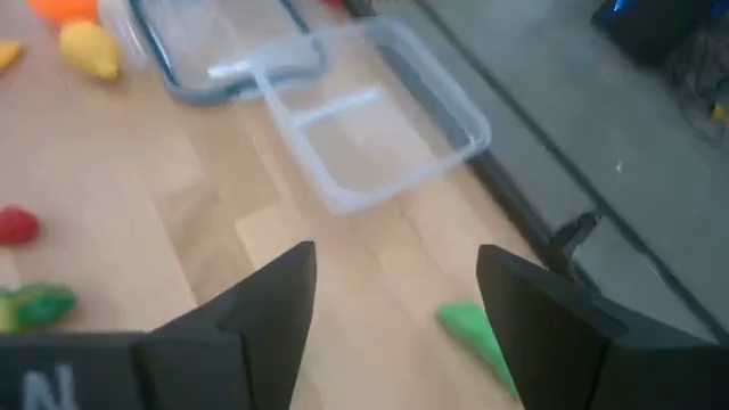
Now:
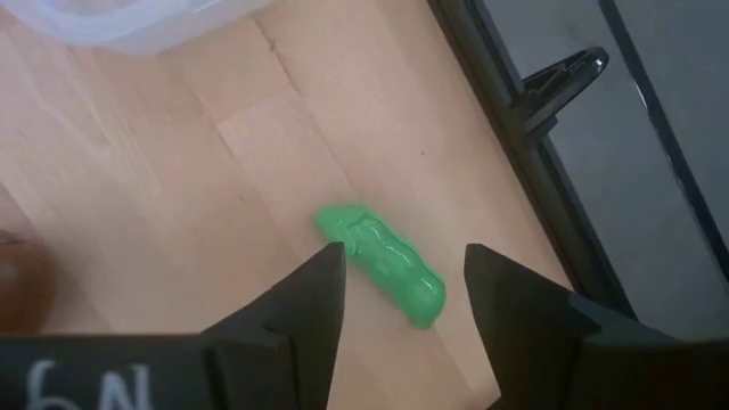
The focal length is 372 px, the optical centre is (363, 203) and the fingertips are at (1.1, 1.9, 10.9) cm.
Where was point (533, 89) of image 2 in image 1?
[560, 234]
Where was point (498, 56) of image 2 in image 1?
[537, 218]
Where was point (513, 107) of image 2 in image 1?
[550, 244]
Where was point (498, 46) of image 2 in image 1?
[537, 213]
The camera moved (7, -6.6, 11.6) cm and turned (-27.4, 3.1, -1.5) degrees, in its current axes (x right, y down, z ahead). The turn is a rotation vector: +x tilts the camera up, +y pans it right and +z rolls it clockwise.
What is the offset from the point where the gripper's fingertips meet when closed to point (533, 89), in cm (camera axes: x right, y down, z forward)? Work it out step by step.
In image 1: (560, 234)
Lens distortion: small
With the camera's turn undone = (560, 234) rotated by (27.4, -3.1, 1.5) degrees = (550, 55)
Disparity in y = 55 - 89 = -34 px
Pixels from centre = 55 - 203 = -148 px
Depth = (focal length × move down - pixels from centre × move ahead) / disparity = (372 × (-6.6) - (-148) × 11.6) / (-34) = (-2455.2 - (-1716.8)) / (-34) = -738.4 / (-34) = 21.7 cm
Right of the camera ≈ 10.1 cm
Down from the camera ≈ -6.8 cm
From the fingertips = (right, down, depth) - fingertips = (10.1, -6.8, 21.7) - (1.1, 1.9, 10.9) = (9.0, -8.7, 10.8) cm
Would the fingertips close on that exact spot? no
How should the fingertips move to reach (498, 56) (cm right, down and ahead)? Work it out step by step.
In image 1: (537, 218)
Lens distortion: small
With the camera's turn undone = (537, 218) rotated by (27.4, -3.1, 1.5) degrees = (530, 36)
Disparity in x = 530 - 498 = 32 px
Pixels from centre = 530 - 363 = 167 px
Depth = (focal length × move right - pixels from centre × move ahead) / disparity = (372 × 7 - 167 × 11.6) / 32 = (2604 - 1937.2) / 32 = 666.8 / 32 = 20.8 cm
Right of the camera ≈ 7.6 cm
Down from the camera ≈ -8.4 cm
From the fingertips = (right, down, depth) - fingertips = (7.6, -8.4, 20.8) - (1.1, 1.9, 10.9) = (6.5, -10.3, 9.9) cm
Would the fingertips close on that exact spot? no
